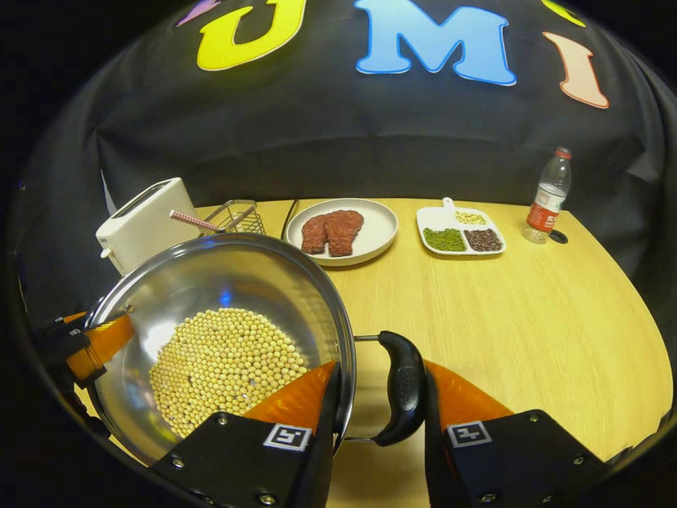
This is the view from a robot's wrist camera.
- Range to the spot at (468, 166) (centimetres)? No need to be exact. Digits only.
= 47
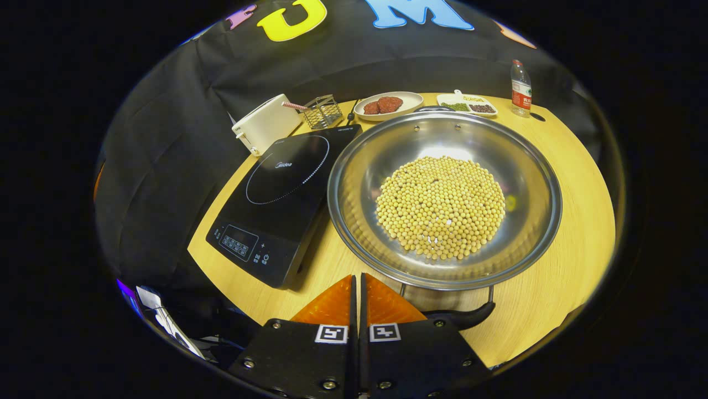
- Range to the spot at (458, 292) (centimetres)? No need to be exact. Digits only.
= 15
